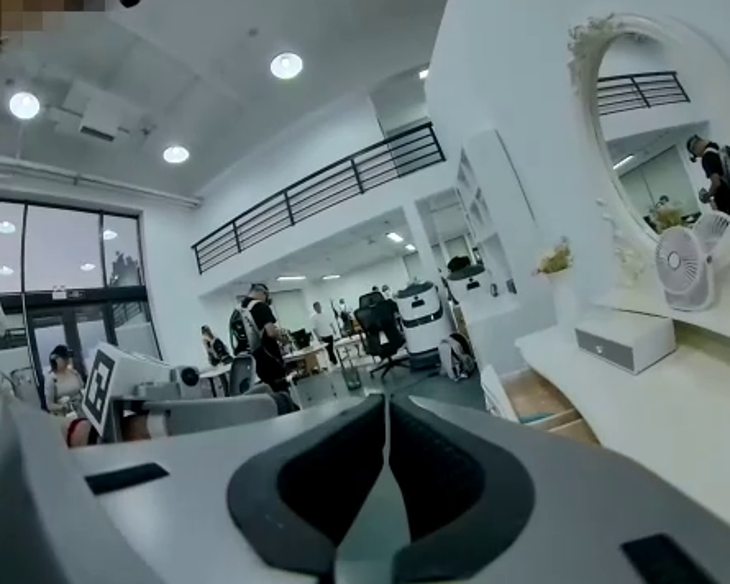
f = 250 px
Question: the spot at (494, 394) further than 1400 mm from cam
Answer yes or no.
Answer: no

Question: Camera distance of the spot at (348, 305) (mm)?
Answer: 5644 mm

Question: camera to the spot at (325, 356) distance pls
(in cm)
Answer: 444.4 cm

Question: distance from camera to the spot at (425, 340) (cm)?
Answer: 298.1 cm

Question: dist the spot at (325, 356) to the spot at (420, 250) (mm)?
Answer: 2523 mm

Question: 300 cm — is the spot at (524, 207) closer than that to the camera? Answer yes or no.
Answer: yes

